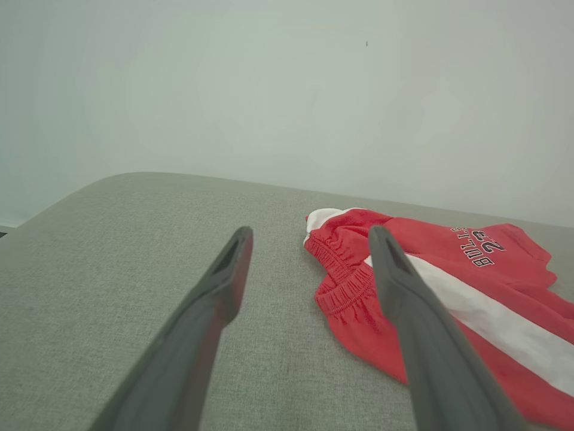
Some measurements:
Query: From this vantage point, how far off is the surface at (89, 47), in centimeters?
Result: 59.7cm
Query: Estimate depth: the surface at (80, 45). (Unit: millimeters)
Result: 596mm
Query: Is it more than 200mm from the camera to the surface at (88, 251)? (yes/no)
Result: yes
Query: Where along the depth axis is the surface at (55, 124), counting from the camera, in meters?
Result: 0.671m
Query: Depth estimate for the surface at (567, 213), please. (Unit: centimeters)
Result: 66.3cm
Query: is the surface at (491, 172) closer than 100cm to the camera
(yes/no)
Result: yes
